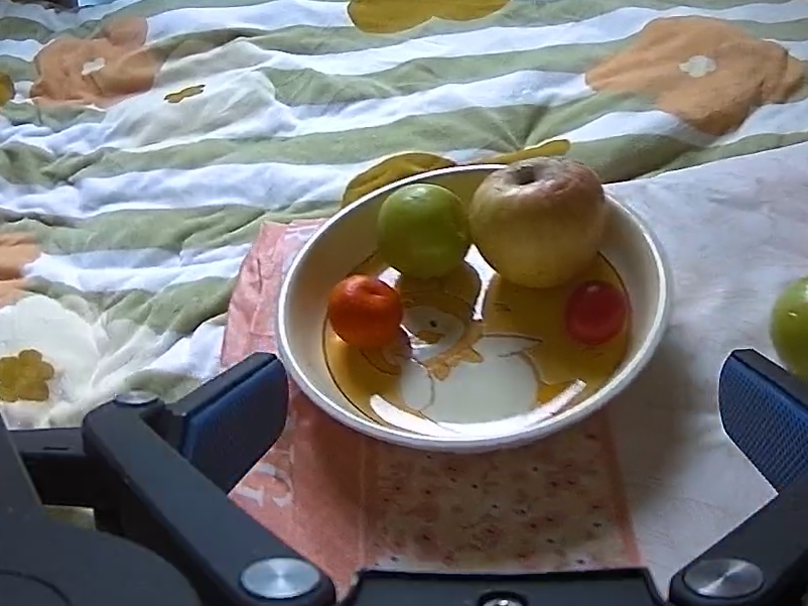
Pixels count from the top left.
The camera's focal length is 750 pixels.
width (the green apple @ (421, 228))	4.9cm.
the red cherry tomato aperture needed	3.3cm.
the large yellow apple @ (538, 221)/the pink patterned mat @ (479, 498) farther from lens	The large yellow apple.
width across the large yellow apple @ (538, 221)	7.0cm.
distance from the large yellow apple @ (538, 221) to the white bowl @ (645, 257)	6.2cm.
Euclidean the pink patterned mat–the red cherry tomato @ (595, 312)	10.6cm.
